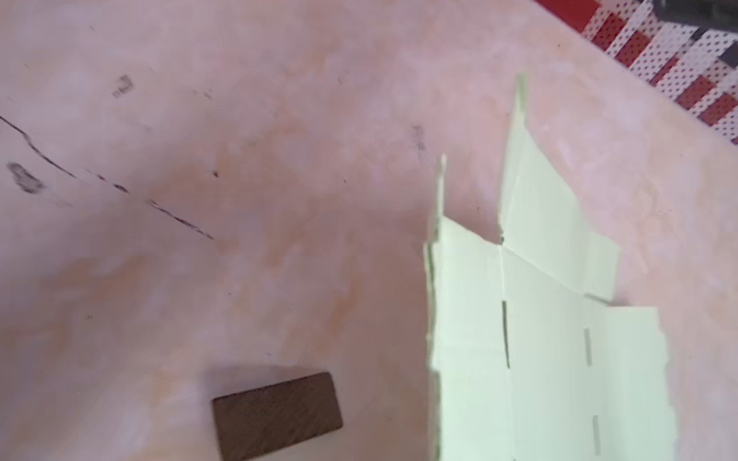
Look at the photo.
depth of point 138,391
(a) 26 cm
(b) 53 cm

a

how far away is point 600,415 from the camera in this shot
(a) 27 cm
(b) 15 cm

a

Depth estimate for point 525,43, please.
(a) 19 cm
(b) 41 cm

b

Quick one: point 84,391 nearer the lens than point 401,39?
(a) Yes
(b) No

a

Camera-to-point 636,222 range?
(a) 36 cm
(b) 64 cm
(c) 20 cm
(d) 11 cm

a

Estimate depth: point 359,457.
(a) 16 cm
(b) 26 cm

b

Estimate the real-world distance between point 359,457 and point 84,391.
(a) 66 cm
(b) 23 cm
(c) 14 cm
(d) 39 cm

c

